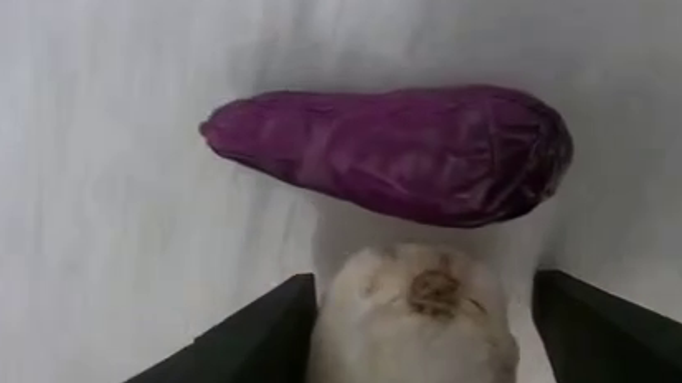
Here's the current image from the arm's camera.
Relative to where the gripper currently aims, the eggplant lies 0.3 inches left and 1.4 inches up.
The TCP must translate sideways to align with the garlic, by 0.2 inches left.
